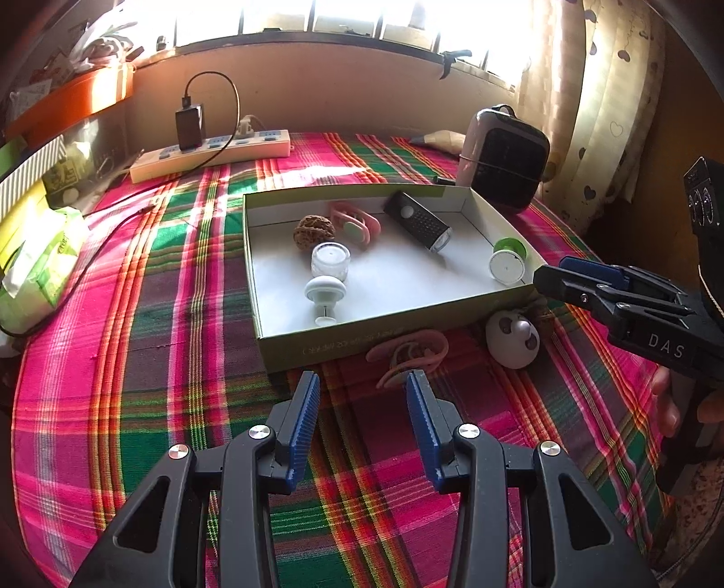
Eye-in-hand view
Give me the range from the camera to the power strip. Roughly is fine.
30 centimeters
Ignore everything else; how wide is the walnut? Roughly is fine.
3 centimeters
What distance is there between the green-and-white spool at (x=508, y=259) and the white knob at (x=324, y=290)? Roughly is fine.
16 centimeters
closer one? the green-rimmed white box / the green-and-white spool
The green-rimmed white box
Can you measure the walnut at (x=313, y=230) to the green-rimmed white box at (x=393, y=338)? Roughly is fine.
10 centimeters
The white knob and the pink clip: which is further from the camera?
The pink clip
